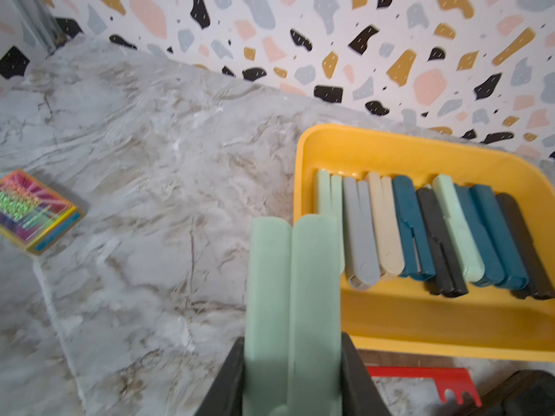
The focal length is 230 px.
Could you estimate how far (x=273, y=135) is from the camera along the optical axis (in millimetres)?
386

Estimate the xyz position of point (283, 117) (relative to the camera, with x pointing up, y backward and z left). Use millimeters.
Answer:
(148, -412, -11)

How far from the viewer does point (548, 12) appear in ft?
1.039

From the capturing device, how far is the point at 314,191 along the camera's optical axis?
1.039ft

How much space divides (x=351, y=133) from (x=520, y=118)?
378mm

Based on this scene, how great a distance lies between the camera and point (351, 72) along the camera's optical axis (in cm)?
42.5

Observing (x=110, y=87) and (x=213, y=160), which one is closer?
(x=213, y=160)

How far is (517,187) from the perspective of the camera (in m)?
0.331

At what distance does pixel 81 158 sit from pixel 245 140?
0.718 feet

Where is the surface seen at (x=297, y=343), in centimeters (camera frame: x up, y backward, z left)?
(-4.1, -7.3, -0.6)

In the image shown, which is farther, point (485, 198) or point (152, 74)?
point (152, 74)

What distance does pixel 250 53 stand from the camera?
1.416ft

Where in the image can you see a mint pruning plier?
(294, 273)

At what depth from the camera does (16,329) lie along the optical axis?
0.221 metres

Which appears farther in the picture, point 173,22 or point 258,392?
point 173,22

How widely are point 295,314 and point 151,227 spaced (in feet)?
0.859

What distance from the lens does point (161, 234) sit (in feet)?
0.925

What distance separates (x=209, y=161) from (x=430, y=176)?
0.334 m
